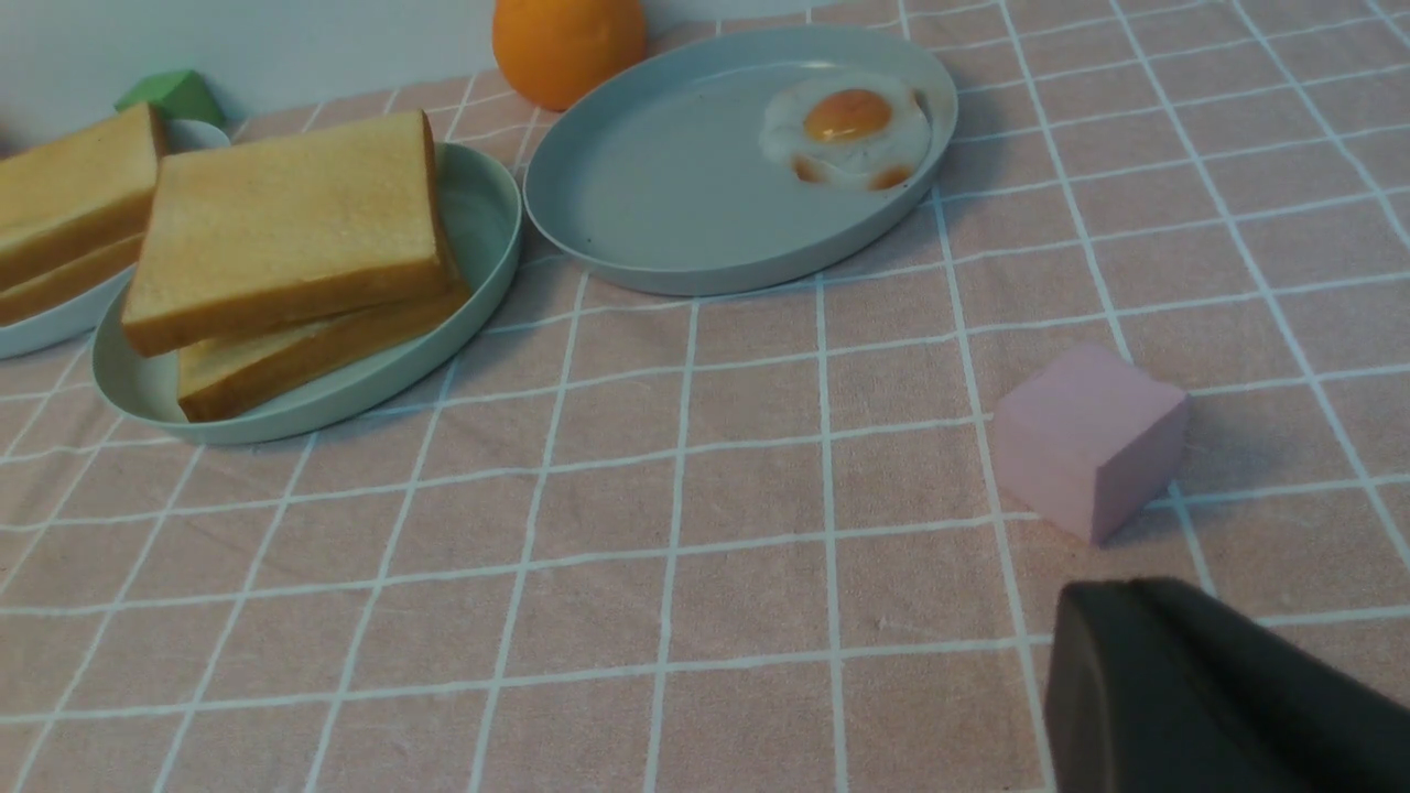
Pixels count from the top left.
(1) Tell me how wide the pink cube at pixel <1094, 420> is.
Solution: It's about 0.051 metres across.
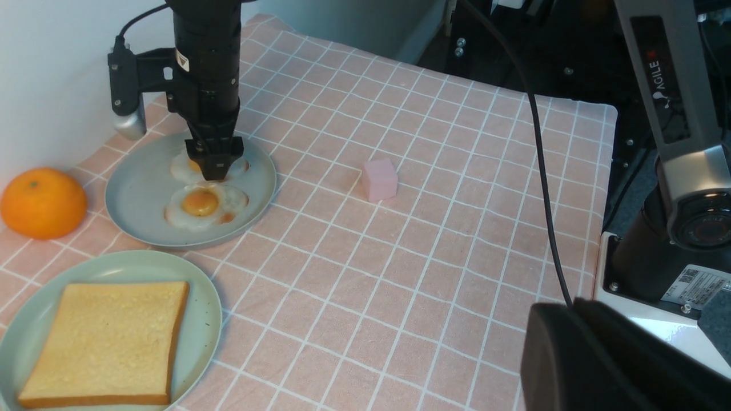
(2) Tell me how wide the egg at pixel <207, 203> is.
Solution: It's about 0.095 metres across.
